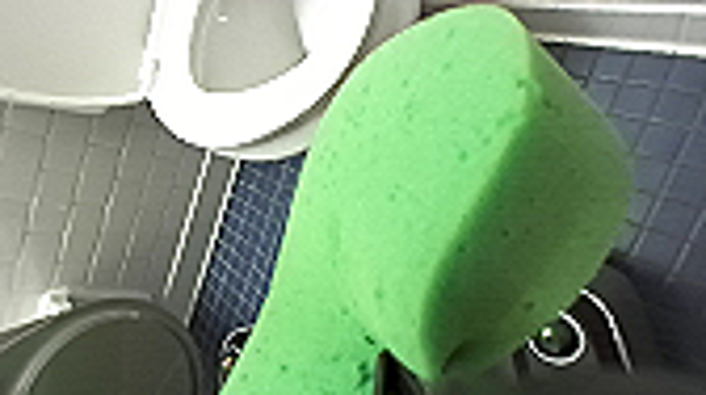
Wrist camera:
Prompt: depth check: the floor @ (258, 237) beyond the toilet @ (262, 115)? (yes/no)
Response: Yes

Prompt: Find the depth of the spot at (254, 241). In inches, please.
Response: 44.2 in

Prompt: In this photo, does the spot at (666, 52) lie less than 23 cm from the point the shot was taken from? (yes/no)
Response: No

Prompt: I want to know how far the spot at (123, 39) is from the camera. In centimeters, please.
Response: 62.5 cm

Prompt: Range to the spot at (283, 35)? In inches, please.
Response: 25.6 in

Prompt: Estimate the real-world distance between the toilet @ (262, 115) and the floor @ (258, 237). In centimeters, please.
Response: 65.6 cm

